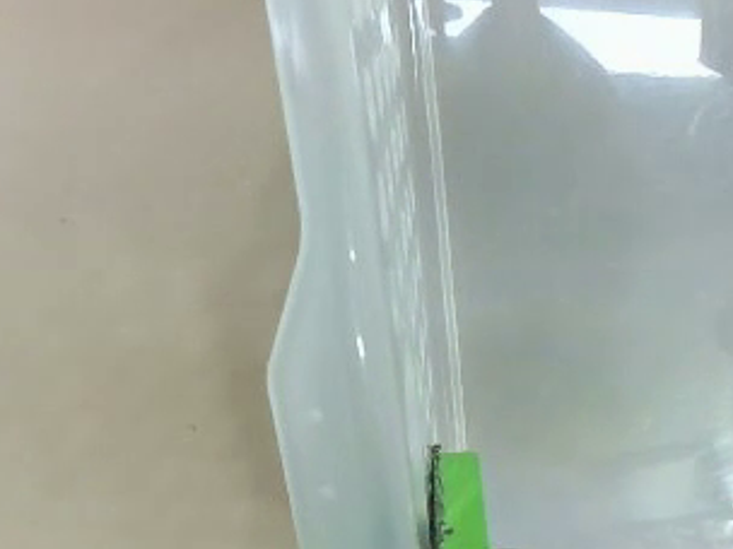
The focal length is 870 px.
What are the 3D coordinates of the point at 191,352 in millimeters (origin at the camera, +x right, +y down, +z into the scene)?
(-37, 17, 182)

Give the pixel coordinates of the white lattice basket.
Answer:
(341, 136)

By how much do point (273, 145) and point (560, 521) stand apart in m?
0.105

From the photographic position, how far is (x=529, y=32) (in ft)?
0.496

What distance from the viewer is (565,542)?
19.3 centimetres

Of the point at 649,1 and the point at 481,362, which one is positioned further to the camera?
the point at 481,362

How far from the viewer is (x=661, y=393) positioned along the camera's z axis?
17.9 centimetres

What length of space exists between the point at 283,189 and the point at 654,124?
7.2 centimetres

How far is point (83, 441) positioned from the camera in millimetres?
193

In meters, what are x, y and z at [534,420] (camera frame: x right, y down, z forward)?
(0.036, 0.031, 0.182)

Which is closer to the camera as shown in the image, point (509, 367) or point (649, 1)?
point (649, 1)

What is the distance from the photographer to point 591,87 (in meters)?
0.154

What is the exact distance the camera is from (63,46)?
0.527ft

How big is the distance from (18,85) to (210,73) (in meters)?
0.041

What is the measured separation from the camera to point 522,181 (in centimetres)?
16.1

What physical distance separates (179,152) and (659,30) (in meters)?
0.094

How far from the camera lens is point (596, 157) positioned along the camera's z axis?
159mm
